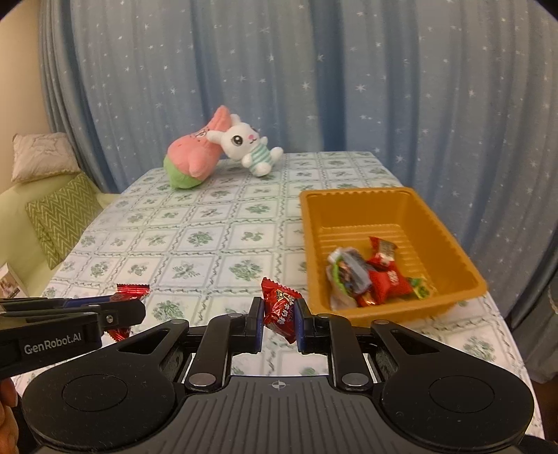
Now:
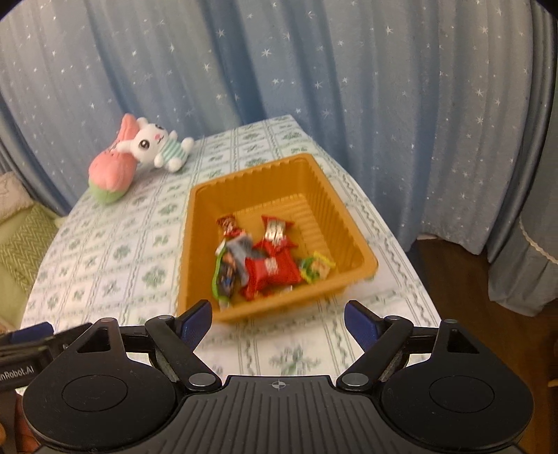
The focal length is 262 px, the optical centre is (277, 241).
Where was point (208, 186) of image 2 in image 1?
[318, 194]
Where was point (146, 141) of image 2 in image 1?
[240, 138]
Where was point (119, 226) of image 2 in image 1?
[195, 212]
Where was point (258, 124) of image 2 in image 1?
[341, 153]
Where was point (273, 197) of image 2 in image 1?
[372, 221]
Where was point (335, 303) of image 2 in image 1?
[439, 321]
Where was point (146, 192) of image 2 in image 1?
[227, 188]
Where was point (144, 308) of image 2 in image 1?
[234, 299]
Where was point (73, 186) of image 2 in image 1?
[125, 166]
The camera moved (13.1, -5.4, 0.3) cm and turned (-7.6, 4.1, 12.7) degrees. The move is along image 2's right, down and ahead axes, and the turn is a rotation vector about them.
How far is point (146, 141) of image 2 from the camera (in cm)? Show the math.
Same point in image 1: (240, 138)
Lens distortion: too large to triangulate
Depth by eye ≈ 56.7 cm
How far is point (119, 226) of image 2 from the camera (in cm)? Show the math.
Same point in image 1: (195, 212)
Lens distortion: too large to triangulate
Depth by eye ≈ 52.4 cm
